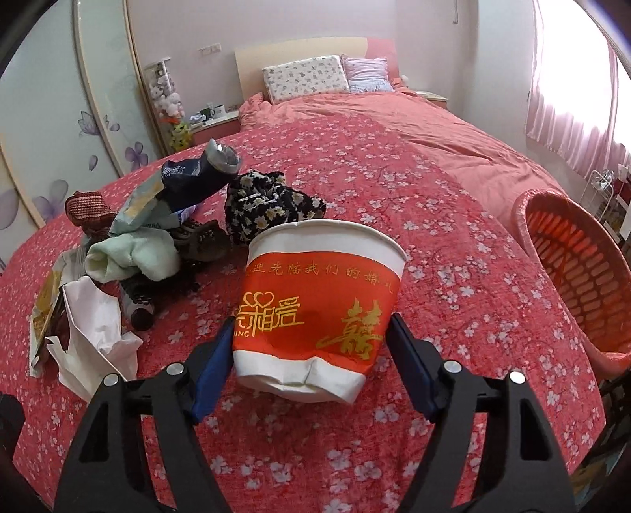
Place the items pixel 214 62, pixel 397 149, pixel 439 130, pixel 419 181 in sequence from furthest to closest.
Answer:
1. pixel 214 62
2. pixel 439 130
3. pixel 397 149
4. pixel 419 181

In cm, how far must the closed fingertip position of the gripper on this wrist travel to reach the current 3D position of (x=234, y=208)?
8.8

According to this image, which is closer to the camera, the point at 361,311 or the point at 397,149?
the point at 361,311

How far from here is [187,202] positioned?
0.15 m

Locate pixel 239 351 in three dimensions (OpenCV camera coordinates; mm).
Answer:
(-31, 38, 89)

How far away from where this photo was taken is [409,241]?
0.17 metres

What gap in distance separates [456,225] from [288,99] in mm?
1863

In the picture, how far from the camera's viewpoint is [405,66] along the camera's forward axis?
70.52 inches

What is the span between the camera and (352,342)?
90 mm

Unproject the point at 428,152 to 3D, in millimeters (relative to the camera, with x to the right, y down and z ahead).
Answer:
(450, -419, 838)

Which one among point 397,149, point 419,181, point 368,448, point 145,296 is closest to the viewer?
point 368,448

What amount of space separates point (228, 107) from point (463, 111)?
2.70 metres

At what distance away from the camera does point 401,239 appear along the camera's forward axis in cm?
17.5

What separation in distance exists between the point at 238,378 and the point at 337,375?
40mm

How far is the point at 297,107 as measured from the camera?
1.40 metres

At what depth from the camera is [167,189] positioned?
0.439ft

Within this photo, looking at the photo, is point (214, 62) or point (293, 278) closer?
point (293, 278)

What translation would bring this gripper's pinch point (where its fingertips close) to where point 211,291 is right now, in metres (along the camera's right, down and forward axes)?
(-0.074, -0.013, 0.028)

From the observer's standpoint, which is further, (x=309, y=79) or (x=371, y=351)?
(x=309, y=79)

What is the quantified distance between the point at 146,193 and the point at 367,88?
2.09 metres

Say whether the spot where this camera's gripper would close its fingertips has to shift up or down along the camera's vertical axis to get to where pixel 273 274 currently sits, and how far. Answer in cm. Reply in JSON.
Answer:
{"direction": "up", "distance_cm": 2.9}

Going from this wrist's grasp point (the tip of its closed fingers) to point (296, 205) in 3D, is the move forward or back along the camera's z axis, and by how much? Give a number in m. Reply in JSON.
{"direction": "forward", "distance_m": 0.025}

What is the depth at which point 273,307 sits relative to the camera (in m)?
0.10

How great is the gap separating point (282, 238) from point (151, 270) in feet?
0.29

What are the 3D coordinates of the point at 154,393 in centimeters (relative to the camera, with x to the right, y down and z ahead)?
(-5.0, 4.2, 5.4)

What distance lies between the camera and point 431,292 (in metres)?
0.14

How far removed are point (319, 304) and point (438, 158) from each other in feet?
3.05
